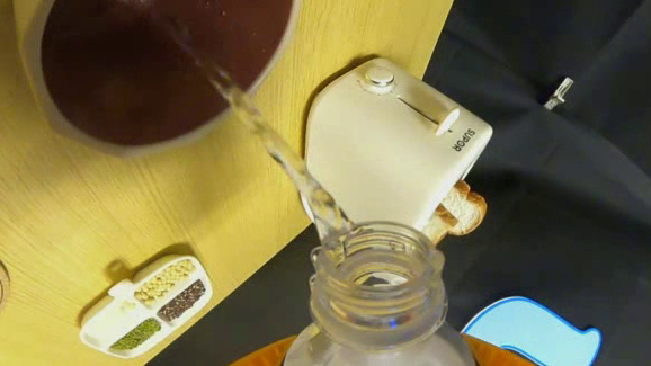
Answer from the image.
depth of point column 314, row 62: 32.5 centimetres
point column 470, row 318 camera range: 56.6 centimetres
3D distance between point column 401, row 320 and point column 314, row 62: 29.2 centimetres
